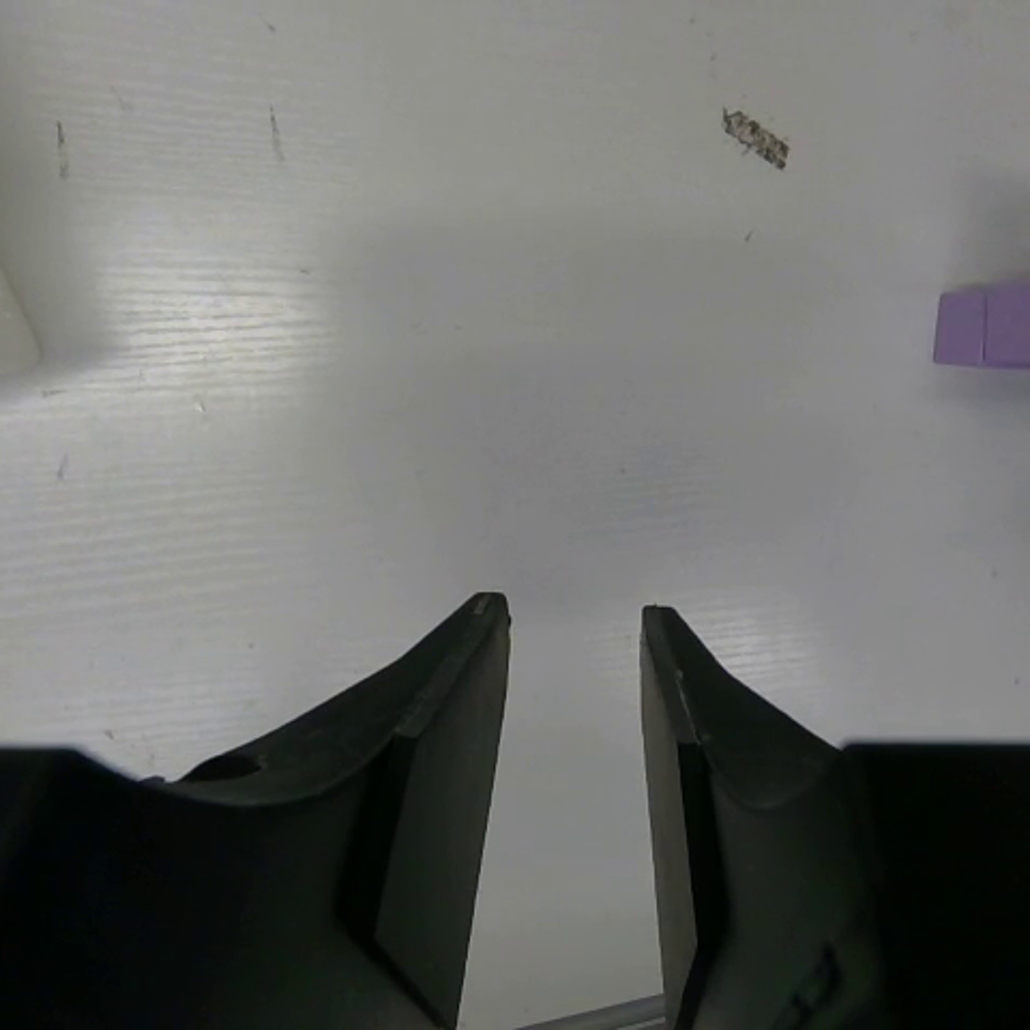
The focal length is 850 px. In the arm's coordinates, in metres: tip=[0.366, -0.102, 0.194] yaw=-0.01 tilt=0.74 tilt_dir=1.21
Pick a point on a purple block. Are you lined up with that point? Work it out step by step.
Purple block: at (958, 310)
Where the gripper would land if lowered vertically: (448, 478)
Gap right in the image ≈ 0.210 m
Gap up in the image ≈ 0.066 m
Image right, in the arm's axes = (cos(yaw), sin(yaw)) = (cos(-0.01), sin(-0.01)) = (1.000, -0.010)
Image up, in the arm's axes = (-sin(yaw), cos(yaw)) = (0.010, 1.000)
Move = gap right × image right + gap up × image up = 0.210 × (1.000, -0.010) + 0.066 × (0.010, 1.000) = (0.211, 0.064) m
Goal = tip + move = (0.366, -0.102) + (0.211, 0.064) = (0.577, -0.038) m
Distance to move = √(0.211² + 0.064²) = 0.220 m
Lined up (within 0.02 m)? 0.220 ≥ 0.02, so no
